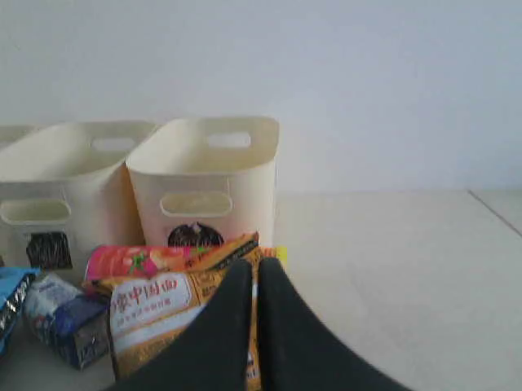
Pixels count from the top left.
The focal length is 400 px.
Tell me how much farther the gripper must advance to line up with the orange-brown packet at (163, 314). (Unit: centimeters) A rough figure will do.
approx. 17 cm

need to line up on the orange-brown packet at (163, 314), how much each way
(Unit: centimeters) A rough figure will do.
left: 8 cm, then down: 15 cm

